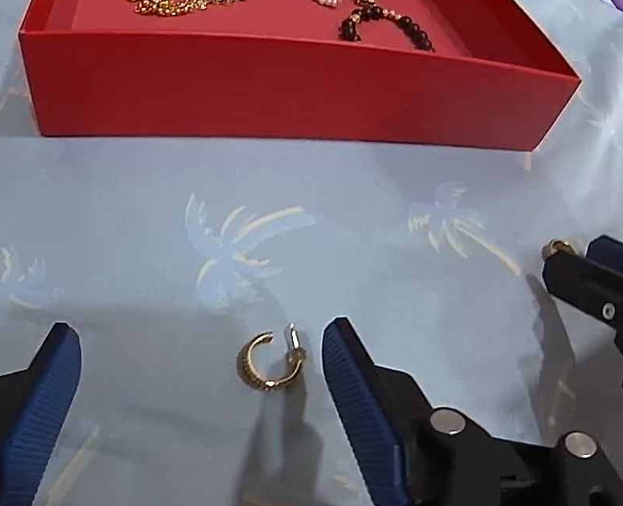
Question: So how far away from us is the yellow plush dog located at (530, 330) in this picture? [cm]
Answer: Not visible.

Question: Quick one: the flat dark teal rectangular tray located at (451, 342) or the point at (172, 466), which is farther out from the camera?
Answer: No flat dark teal rectangular tray in view.

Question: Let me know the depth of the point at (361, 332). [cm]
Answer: 15.4

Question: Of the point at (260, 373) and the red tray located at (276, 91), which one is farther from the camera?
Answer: red tray located at (276, 91)

